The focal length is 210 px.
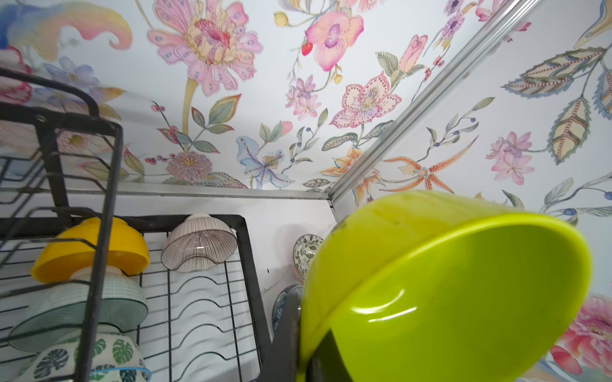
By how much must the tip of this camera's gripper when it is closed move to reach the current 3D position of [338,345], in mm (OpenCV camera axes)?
(20, 27, 19)

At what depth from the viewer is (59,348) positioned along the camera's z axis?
202mm

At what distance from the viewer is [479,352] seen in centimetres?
10.5

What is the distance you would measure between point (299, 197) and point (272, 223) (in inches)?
6.09

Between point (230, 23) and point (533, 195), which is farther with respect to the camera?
point (533, 195)

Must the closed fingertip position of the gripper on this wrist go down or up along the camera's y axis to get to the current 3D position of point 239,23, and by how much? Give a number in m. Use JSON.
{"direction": "up", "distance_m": 0.273}

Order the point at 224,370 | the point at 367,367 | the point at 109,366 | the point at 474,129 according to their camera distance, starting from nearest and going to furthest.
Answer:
the point at 367,367 < the point at 109,366 < the point at 224,370 < the point at 474,129

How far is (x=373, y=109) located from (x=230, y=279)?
48.0 centimetres

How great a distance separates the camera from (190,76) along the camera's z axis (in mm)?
347

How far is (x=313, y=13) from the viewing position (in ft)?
1.098

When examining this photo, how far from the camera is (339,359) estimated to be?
61 millimetres

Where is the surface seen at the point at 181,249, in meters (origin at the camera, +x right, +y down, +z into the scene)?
(-0.209, 0.102, 0.369)

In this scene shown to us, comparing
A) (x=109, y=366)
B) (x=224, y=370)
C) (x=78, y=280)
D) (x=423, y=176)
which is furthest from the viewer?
(x=423, y=176)

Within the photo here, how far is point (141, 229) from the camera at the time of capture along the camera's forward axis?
34.4cm

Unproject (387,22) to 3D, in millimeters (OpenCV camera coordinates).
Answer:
(149, -271, 381)

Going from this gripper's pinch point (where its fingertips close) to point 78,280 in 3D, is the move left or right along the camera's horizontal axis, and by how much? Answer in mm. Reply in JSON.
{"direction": "left", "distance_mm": 242}

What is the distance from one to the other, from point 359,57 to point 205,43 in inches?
10.80

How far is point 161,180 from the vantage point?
47.8cm

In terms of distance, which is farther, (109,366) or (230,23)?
(230,23)

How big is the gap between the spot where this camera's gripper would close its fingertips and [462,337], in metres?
0.088

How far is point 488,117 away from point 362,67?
0.287m

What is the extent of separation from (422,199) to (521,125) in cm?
52.0

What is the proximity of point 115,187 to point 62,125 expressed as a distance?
0.077 meters

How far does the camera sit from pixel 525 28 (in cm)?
41.5

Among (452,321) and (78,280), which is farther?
(78,280)

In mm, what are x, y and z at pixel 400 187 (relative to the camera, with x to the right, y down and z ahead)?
(273, 2, 601)

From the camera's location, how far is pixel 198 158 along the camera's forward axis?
18.86 inches
